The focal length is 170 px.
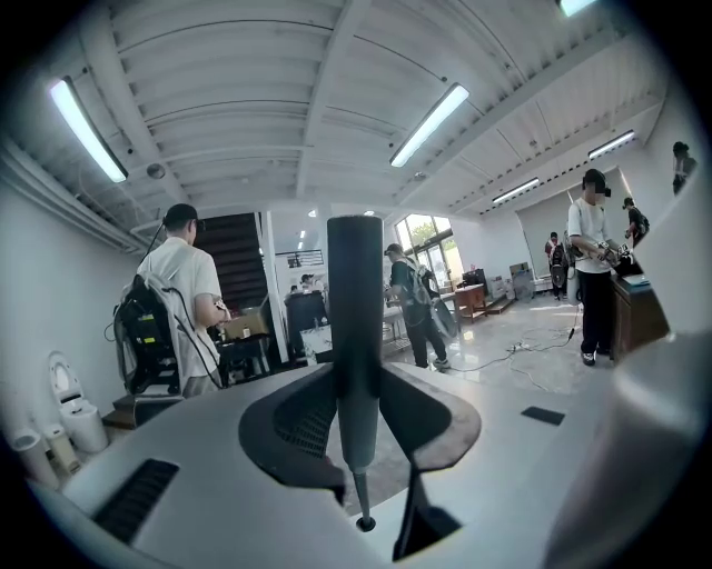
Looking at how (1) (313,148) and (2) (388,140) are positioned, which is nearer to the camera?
(1) (313,148)

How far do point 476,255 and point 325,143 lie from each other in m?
6.138

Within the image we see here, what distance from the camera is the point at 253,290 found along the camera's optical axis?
3478 millimetres

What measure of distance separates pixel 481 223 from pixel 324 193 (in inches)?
220.52

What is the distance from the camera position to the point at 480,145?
2.091 m

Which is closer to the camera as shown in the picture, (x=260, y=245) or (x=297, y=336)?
(x=297, y=336)

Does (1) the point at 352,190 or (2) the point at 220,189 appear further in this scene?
(1) the point at 352,190

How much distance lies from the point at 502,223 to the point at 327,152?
19.469ft

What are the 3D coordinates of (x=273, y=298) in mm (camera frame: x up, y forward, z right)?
(-314, 2540, -1382)

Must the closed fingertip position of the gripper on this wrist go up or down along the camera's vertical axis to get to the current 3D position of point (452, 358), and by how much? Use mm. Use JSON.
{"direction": "down", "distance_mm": 1142}

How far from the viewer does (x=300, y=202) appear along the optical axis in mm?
2671

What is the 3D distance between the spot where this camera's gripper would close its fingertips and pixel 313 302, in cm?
272.7

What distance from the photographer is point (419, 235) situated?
6.445 m

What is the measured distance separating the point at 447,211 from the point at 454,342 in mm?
3688

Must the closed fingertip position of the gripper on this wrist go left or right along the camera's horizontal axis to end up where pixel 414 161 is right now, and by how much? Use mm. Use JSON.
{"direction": "right", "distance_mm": 971}

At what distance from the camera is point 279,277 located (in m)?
3.528

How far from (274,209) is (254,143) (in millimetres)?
1181

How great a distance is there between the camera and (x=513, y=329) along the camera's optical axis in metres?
2.365

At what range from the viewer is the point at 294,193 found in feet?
8.526

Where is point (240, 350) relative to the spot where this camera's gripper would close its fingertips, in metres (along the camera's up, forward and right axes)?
(-0.755, 1.478, -1.335)

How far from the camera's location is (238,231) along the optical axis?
9.285ft

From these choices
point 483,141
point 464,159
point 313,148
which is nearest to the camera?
point 313,148

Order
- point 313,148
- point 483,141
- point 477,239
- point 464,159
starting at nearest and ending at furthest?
point 313,148 → point 483,141 → point 464,159 → point 477,239

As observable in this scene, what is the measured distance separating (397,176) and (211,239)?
383.3 centimetres

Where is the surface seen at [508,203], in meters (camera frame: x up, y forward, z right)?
(2.520, 4.252, 5.019)

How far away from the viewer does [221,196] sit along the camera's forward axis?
2071mm

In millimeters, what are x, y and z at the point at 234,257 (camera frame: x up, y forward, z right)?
(454, 3036, -2596)
